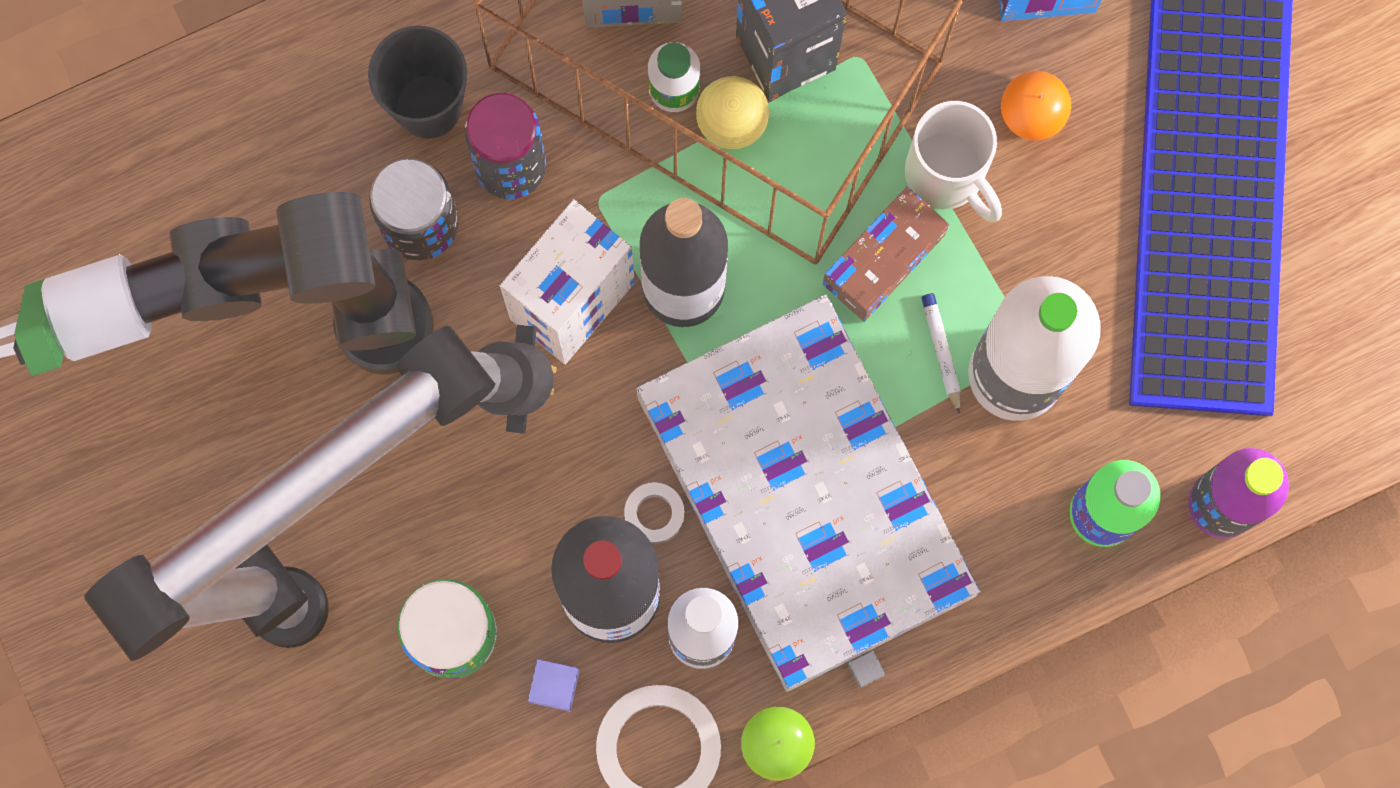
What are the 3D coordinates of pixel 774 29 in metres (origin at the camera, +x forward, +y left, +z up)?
(2.578, -0.064, 0.315)

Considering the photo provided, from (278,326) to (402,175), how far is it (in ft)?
0.67

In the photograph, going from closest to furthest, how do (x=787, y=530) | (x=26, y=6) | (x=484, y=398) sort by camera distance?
1. (x=484, y=398)
2. (x=787, y=530)
3. (x=26, y=6)

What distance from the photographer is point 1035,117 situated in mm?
2705

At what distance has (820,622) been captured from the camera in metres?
2.63

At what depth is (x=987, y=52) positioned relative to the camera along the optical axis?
2770mm

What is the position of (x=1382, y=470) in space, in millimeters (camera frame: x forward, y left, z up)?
(2711, -621, -70)

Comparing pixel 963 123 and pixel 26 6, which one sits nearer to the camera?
pixel 963 123

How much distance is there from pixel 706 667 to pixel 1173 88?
685mm

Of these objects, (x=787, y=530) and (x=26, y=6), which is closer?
(x=787, y=530)

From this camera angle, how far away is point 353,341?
2.57 metres

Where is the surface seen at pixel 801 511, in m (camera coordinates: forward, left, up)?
(2.641, -0.090, -0.104)

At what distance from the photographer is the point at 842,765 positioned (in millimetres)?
3342

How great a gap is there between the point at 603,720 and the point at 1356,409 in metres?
0.74

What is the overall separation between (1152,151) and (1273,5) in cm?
18.0

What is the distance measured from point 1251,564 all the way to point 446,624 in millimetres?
1161

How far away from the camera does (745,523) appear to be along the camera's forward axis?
2.64 metres

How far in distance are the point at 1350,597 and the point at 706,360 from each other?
105.4cm

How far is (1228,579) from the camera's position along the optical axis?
3378mm

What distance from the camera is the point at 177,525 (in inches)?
106.15

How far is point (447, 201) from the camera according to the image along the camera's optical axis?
2.64 meters

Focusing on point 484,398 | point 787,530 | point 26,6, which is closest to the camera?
point 484,398
